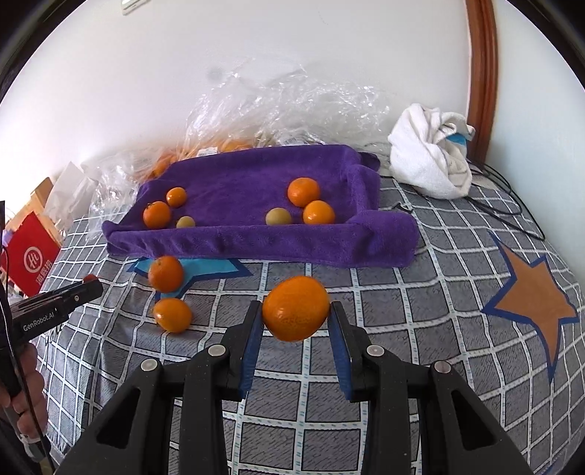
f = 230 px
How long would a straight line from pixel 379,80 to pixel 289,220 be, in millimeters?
around 409 millimeters
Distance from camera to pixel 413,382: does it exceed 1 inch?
yes
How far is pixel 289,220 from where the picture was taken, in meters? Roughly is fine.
around 0.24 meters
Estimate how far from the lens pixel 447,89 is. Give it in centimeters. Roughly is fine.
around 37 centimeters
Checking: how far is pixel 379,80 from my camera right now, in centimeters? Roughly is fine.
around 39 centimeters
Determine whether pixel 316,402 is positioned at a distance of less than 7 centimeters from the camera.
no
